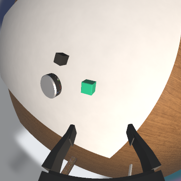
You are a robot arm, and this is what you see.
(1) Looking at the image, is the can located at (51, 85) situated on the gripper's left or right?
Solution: left
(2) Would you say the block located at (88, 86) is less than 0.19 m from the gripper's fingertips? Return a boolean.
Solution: true
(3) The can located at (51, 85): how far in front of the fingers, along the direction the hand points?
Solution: approximately 12.5 cm
